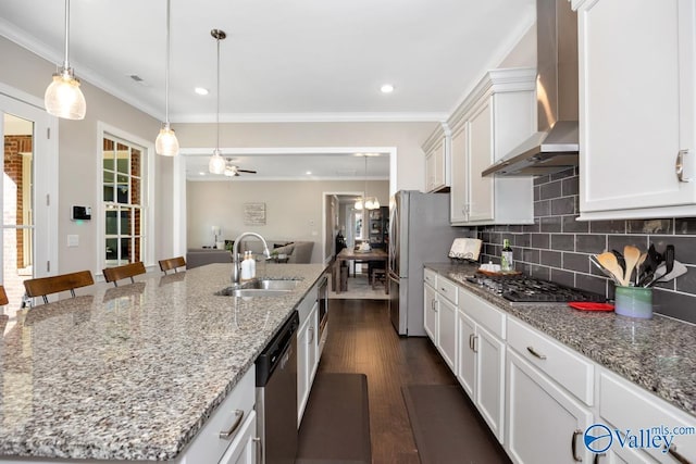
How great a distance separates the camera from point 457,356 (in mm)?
2250

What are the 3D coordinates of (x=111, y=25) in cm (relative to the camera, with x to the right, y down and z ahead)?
(-179, -157, 236)

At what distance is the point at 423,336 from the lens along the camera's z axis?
136 inches

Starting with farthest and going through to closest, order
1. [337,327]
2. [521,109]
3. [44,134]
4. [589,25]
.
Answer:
[337,327] → [44,134] → [521,109] → [589,25]

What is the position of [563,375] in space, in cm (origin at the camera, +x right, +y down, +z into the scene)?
(76, 50, 110)

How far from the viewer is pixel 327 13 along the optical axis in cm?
220

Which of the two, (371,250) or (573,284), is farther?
(371,250)

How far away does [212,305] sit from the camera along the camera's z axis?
1416mm

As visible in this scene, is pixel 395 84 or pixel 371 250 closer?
pixel 395 84

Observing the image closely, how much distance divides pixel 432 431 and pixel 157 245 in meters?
3.90

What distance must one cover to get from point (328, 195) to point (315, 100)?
4.94 meters

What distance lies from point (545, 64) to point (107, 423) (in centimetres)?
241

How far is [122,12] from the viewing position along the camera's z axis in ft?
7.25

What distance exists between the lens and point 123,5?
215 centimetres

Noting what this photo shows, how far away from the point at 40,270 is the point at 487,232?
4.01 meters

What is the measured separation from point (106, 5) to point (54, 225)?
1856mm

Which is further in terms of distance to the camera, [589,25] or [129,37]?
[129,37]

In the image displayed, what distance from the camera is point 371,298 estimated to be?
5328 millimetres

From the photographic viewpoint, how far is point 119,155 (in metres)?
3.62

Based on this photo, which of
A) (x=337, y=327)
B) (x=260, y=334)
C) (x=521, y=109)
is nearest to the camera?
(x=260, y=334)

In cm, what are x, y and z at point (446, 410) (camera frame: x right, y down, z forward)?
(66, 119, 209)

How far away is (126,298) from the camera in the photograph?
1.57m

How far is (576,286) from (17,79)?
14.0 ft
